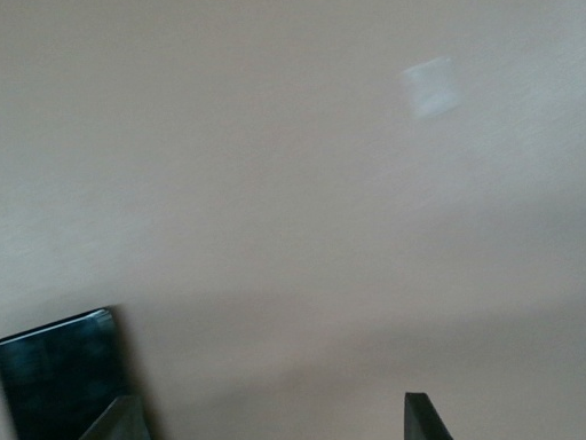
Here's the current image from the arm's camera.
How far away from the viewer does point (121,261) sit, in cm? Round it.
Point (121,261) sits about 26 centimeters away.
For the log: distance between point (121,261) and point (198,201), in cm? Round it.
It comes to 6 centimeters.
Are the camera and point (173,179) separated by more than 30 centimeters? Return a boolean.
False
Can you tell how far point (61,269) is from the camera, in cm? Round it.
Approximately 26 centimeters.
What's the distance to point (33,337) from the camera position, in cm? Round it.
Somewhere near 25 centimeters.
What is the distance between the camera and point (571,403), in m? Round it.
I'd say 0.24 meters.
